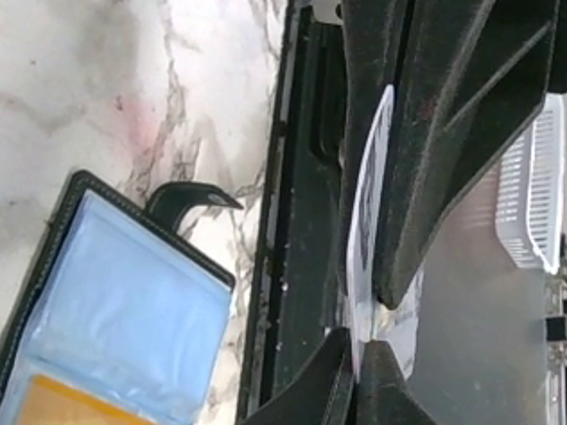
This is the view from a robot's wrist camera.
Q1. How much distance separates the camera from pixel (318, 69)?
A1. about 48.4 cm

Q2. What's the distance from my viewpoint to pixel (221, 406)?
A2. about 36.5 cm

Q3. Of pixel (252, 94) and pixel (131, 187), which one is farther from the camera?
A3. pixel (252, 94)

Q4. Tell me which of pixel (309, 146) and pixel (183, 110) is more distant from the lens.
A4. pixel (309, 146)

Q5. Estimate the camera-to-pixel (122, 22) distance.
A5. about 35.9 cm

